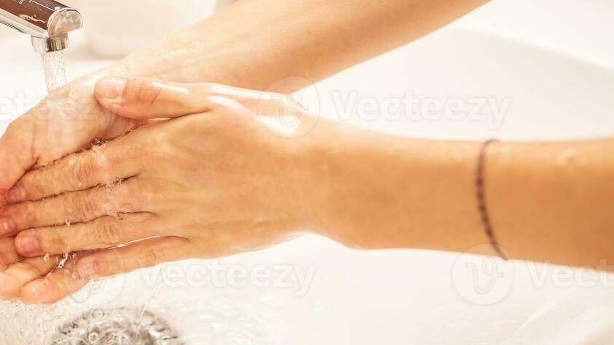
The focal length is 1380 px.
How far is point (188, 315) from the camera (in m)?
0.826
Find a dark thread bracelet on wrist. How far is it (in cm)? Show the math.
Position in the image: (484, 205)
Opposite edges: (481, 144), (501, 259)
Apparent size = sqrt((501 - 481)^2 + (259 - 144)^2) = 117 px
True size: about 5.4 cm
Distance from the camera = focal length * true size / apparent size = 1380 * 5.4 / 117 = 63.7 cm
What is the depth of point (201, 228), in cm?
74.0
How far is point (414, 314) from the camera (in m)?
0.818
